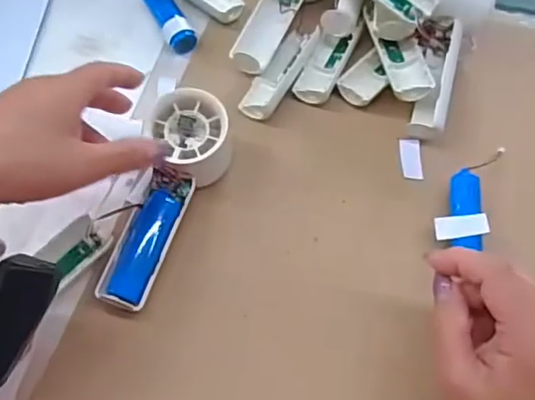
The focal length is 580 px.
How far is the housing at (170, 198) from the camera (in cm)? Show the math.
Edge pixels: (207, 91), (133, 311)
Actual size: about 16.2 cm
Size in pixels = sqrt((207 - 133)^2 + (311 - 91)^2) = 232 px
Depth = focal length * actual size / size in pixels = 580 * 16.2 / 232 = 40.5 cm
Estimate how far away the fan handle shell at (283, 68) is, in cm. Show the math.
Edge pixels: (316, 26), (250, 118)
Actual size: about 9.3 cm
Size in pixels = sqrt((316 - 250)^2 + (118 - 26)^2) = 113 px
Depth = focal length * actual size / size in pixels = 580 * 9.3 / 113 = 47.7 cm
